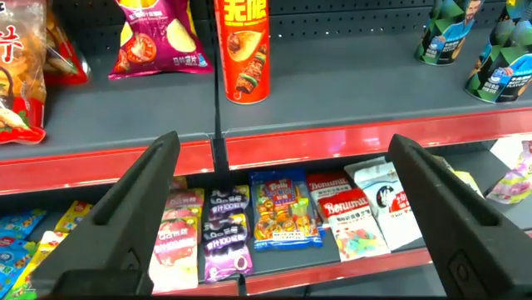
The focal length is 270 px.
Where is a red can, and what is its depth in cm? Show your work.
Pixel: (243, 19)
Edges: (220, 52), (269, 50)
Apparent size = √((269 − 220)² + (52 − 50)²) = 49 px
True size ≈ 6.2 cm
Distance from the camera = focal length × true size ÷ apparent size = 270 × 6.2 ÷ 49 = 34.2 cm
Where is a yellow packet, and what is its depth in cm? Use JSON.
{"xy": [78, 211], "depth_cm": 78.3}
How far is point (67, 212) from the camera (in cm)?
77.6
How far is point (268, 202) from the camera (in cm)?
70.8
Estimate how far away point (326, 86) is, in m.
0.42
